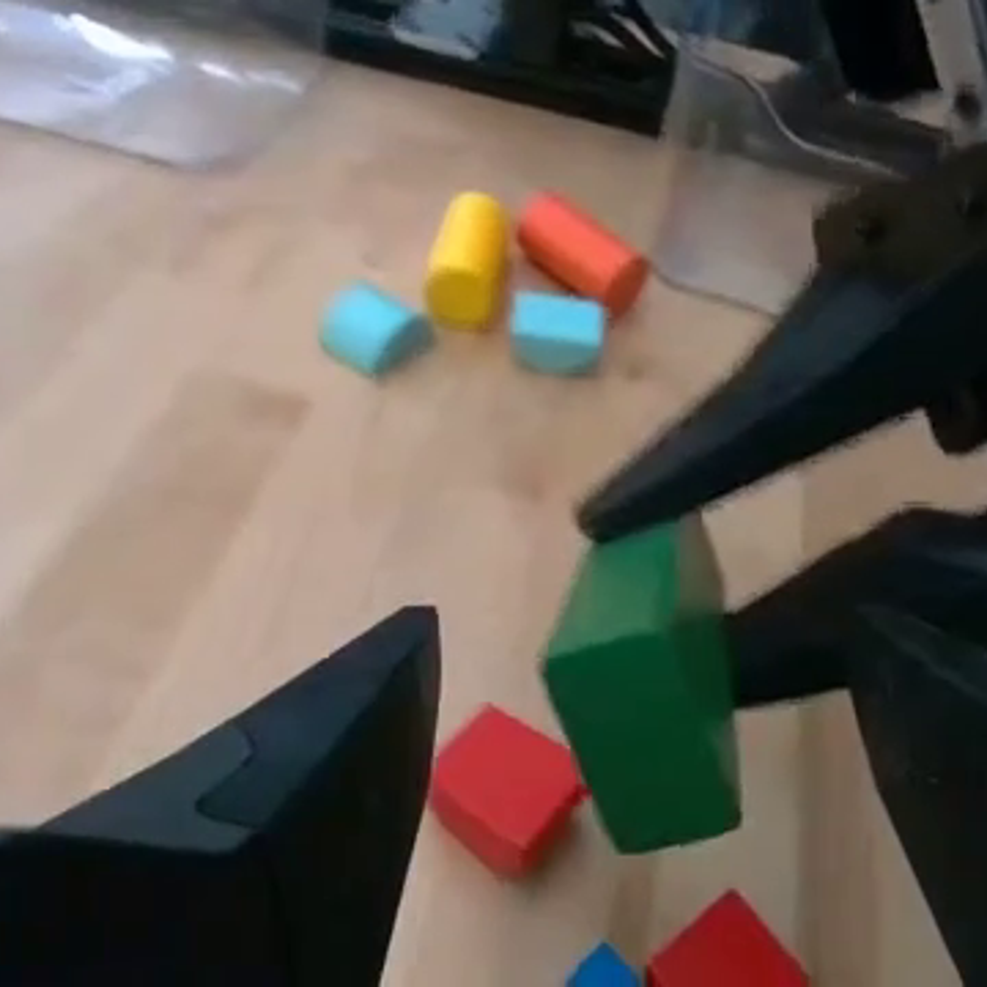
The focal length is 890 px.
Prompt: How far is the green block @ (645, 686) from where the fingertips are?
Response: Distance from the claw tips to the green block @ (645, 686) is estimated at 1.7 centimeters.

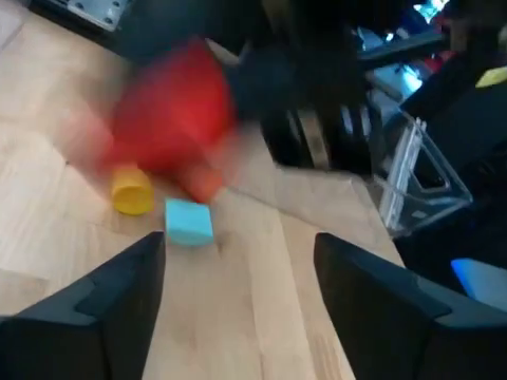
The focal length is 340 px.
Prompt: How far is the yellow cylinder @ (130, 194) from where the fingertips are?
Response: Distance from the claw tips to the yellow cylinder @ (130, 194) is estimated at 14.0 centimeters.

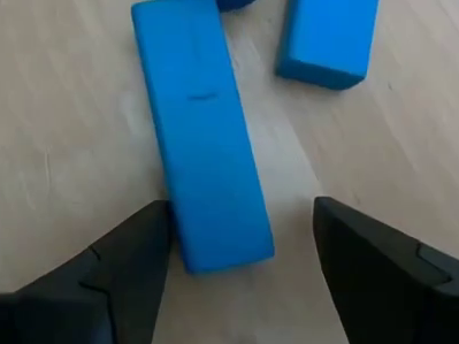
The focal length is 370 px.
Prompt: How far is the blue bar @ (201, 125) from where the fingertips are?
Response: Distance from the claw tips to the blue bar @ (201, 125) is estimated at 3.0 centimeters.

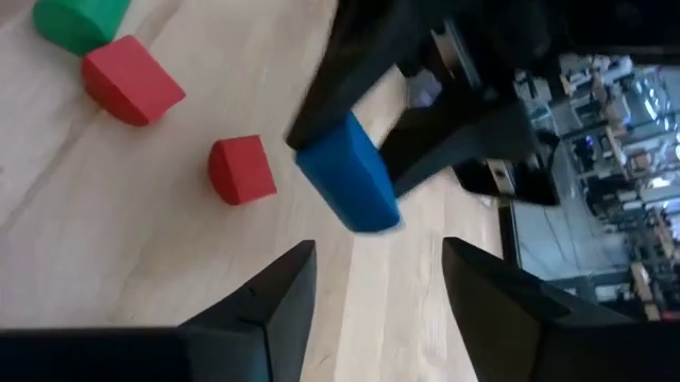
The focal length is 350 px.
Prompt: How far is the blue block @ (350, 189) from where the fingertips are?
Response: Distance from the claw tips to the blue block @ (350, 189) is estimated at 2.4 centimeters.

